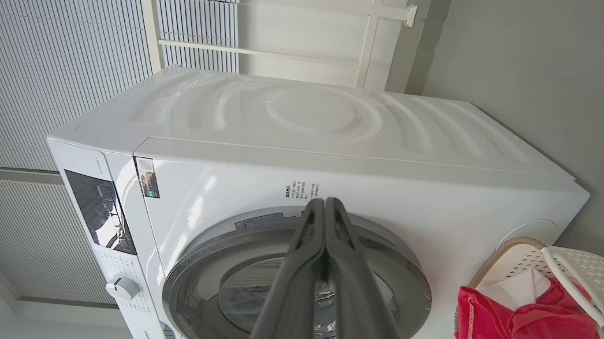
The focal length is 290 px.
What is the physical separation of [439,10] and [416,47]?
5.48 inches

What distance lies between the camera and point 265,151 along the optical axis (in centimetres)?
43.8

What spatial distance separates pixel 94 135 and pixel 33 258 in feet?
7.096

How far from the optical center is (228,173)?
16.26 inches

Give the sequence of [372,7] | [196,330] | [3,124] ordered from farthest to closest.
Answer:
[3,124], [372,7], [196,330]

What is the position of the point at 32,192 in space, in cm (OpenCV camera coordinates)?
(-152.3, 13.3, 163.0)

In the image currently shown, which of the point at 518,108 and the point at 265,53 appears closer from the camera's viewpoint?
the point at 518,108

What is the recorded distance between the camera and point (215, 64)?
4.091 ft

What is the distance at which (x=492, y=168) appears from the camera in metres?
0.453

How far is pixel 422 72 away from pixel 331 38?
40.2 cm

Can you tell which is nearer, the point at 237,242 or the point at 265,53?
the point at 237,242

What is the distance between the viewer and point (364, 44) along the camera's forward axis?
44.62 inches

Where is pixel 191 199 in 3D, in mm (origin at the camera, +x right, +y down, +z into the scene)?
(-167, 46, 441)

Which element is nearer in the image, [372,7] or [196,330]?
[196,330]

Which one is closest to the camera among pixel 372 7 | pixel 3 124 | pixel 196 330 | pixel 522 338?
pixel 522 338

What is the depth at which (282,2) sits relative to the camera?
107.9 centimetres

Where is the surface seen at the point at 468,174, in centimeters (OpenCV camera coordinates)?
(26.2, 0.8, 43.2)

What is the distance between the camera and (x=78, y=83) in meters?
1.309

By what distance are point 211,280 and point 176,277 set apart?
6.8 cm

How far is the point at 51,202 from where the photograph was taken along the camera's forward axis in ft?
5.465

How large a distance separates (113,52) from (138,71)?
12.6 centimetres

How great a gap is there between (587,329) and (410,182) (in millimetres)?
325

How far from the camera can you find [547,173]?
450mm
